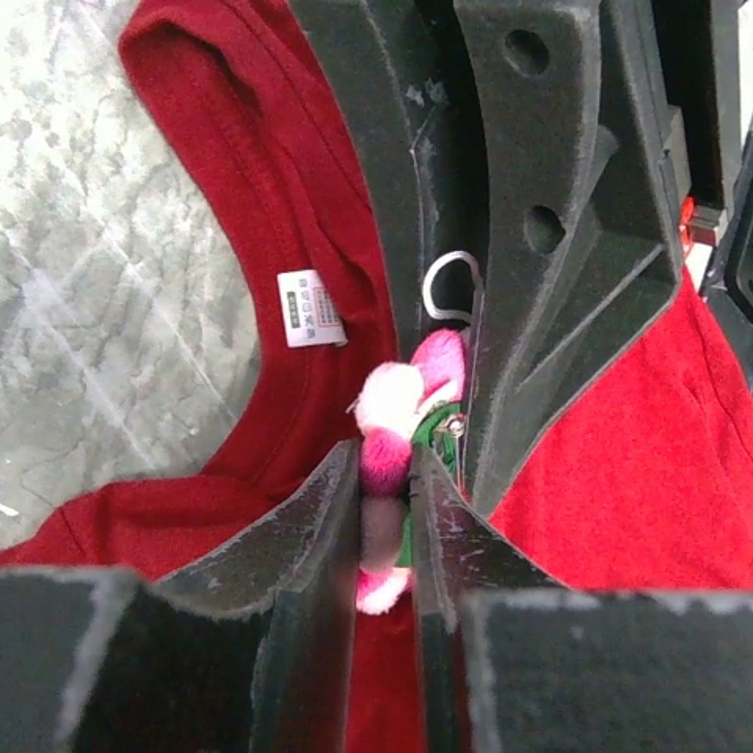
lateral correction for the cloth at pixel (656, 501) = right
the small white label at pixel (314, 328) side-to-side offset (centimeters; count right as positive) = -2.9
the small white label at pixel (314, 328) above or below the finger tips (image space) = above
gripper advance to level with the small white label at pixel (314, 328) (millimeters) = 75
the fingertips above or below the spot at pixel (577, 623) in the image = above
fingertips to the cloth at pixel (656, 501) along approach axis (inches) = 3.4
